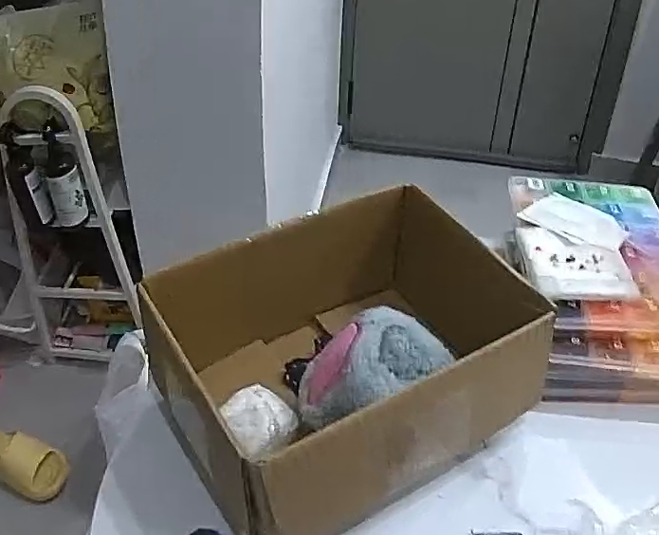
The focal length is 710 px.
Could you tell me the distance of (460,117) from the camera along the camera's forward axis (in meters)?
2.050

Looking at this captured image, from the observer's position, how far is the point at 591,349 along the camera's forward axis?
0.451 metres

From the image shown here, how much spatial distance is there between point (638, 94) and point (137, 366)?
5.190 ft

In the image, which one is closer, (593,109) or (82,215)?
(82,215)

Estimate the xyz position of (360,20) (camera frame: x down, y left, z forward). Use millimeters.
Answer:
(-700, -66, 1917)

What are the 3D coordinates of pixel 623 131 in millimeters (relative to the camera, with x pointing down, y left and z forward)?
(-429, -858, 1960)

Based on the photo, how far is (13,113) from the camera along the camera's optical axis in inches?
42.40

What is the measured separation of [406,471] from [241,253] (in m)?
0.170

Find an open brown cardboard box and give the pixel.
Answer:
(377,399)

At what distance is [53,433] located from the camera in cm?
130.8

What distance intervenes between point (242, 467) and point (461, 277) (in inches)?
8.41

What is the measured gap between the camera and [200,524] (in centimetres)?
39.9

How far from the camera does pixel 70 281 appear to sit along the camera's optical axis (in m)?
1.362

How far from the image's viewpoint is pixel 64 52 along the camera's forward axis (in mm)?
1056

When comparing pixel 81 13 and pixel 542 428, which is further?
pixel 81 13

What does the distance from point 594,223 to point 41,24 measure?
36.85 inches

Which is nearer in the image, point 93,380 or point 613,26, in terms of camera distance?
point 93,380

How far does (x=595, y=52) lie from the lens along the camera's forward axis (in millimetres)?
1831
